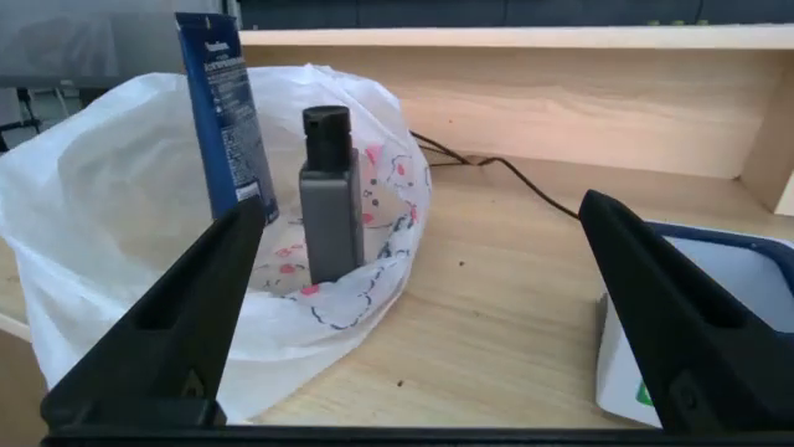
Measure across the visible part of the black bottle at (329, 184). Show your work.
True span ≈ 12.0 cm
Edges: (324, 106), (335, 279)
Span in the image = √((335 − 324)² + (279 − 106)²) = 173 px
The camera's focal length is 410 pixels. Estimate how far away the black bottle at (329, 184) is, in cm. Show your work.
Depth = focal length × true span / span in the image = 410 × 12.0 / 173 = 28.4 cm
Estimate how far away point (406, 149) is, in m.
0.383
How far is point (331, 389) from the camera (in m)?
0.243
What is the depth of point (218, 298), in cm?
8.8
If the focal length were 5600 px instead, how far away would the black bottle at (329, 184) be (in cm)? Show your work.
Depth = focal length × true span / span in the image = 5600 × 12.0 / 173 = 388.4 cm
